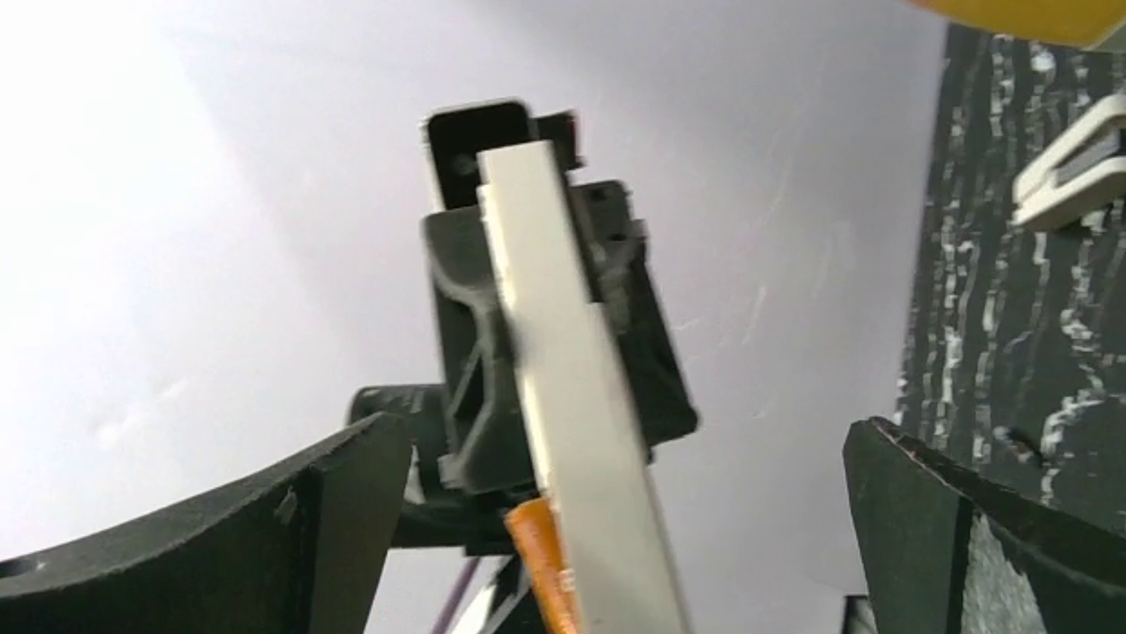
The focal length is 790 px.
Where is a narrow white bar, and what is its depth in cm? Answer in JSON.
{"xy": [574, 390], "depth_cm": 17.5}
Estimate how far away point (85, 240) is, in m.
0.697
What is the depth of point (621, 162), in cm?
74.1
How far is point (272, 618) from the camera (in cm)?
9.8
